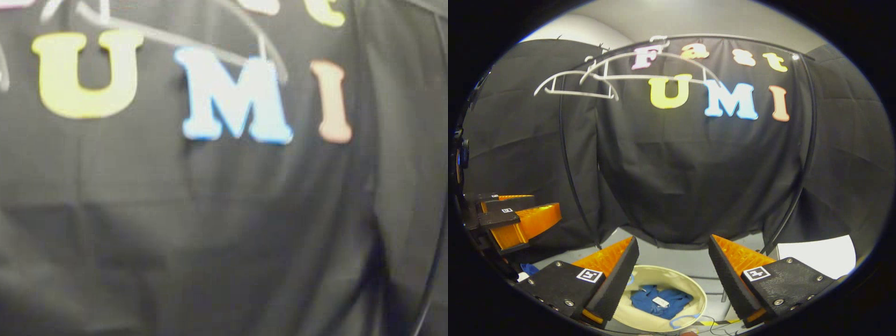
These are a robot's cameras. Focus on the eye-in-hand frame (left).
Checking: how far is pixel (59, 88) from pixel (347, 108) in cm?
roughly 88.8 cm
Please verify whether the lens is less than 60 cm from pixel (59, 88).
nope
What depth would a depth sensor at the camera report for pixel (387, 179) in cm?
roughly 113.2 cm
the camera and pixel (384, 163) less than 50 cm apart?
nope
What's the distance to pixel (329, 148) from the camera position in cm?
roughly 114.2 cm
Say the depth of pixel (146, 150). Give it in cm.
roughly 96.1 cm
